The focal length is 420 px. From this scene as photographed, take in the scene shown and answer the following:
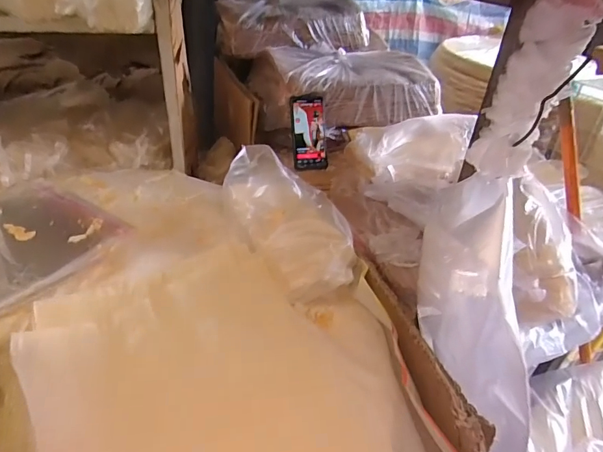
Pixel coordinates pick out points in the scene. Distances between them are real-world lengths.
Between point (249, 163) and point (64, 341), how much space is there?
0.41 meters

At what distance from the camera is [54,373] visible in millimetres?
483

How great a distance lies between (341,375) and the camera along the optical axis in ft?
1.73

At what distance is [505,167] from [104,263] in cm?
60.3

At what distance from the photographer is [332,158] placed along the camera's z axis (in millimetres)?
1001

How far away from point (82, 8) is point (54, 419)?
609 mm

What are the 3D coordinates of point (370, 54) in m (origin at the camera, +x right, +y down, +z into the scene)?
(0.190, -0.473, 1.156)

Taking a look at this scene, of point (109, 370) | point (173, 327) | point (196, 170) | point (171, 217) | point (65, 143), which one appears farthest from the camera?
point (196, 170)

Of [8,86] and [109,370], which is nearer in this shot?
[109,370]

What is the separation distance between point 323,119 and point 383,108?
0.17 m

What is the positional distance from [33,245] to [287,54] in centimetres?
74.2

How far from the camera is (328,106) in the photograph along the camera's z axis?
3.164 ft

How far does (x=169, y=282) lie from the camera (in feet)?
2.15

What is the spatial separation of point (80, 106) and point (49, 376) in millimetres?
860

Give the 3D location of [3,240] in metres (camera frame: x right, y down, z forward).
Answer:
(-0.512, 0.025, 0.707)

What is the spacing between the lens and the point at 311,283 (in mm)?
627

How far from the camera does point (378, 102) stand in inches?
39.88

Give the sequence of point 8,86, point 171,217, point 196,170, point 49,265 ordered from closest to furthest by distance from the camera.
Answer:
point 49,265 < point 171,217 < point 196,170 < point 8,86

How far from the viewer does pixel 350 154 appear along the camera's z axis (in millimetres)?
930

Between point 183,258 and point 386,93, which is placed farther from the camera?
point 386,93

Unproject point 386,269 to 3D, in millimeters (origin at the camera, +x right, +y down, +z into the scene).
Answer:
(133, 68, 660)

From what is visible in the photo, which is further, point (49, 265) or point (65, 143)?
point (65, 143)

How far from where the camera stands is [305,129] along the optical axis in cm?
93.8
